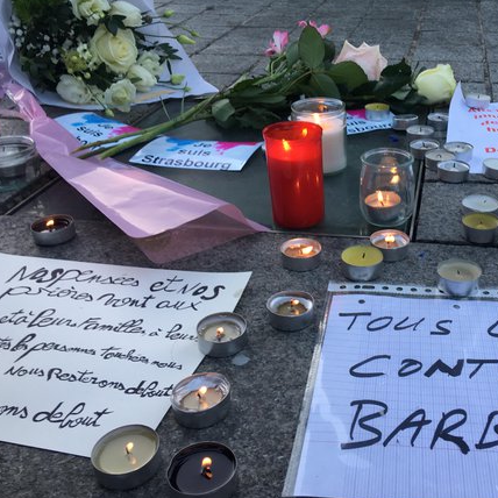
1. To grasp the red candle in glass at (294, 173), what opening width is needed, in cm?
5.6 cm
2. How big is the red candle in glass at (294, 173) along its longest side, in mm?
110 mm
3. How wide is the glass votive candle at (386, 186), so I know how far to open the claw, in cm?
5.7 cm
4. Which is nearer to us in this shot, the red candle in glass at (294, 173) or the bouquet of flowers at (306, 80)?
the red candle in glass
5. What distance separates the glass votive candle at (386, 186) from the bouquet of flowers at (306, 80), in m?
0.329 m
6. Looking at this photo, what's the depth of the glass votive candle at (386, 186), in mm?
1018 mm
